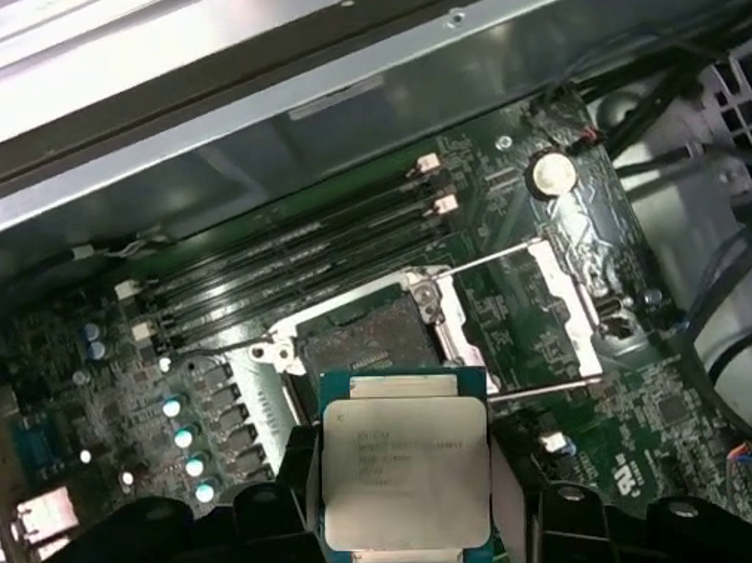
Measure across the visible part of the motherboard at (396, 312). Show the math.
Actual size ≈ 31.2 cm
Edges: (16, 315), (675, 311)
Apparent size = √((675 − 16)² + (315 − 311)²) = 659 px
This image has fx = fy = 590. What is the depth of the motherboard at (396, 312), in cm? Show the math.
Depth = focal length × actual size / apparent size = 590 × 31.2 / 659 = 27.9 cm
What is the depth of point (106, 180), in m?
0.13
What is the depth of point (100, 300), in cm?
27.9
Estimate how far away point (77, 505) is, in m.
0.25
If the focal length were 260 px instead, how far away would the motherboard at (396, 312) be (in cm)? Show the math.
Depth = focal length × actual size / apparent size = 260 × 31.2 / 659 = 12.3 cm
